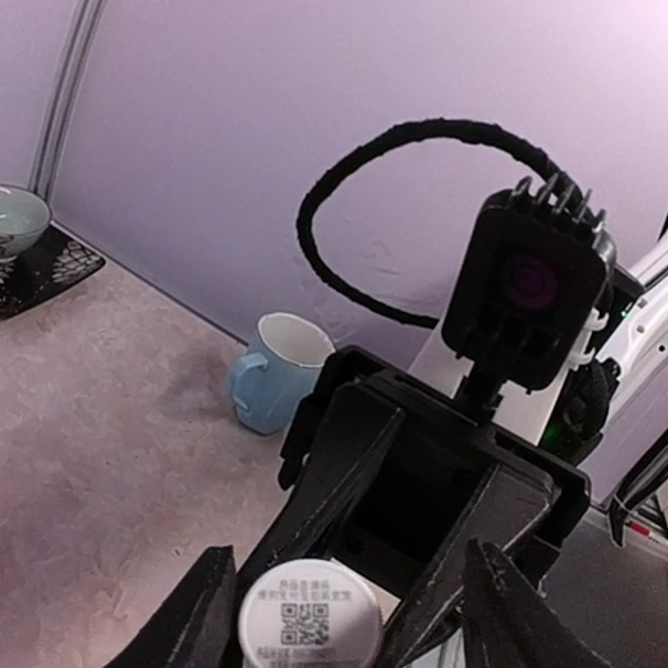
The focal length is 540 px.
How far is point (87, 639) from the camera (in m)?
0.29
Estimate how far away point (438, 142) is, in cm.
60.2
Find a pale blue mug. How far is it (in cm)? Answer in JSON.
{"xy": [277, 370], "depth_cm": 49.7}
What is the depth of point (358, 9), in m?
0.57
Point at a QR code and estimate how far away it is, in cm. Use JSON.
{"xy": [308, 618], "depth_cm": 8.2}
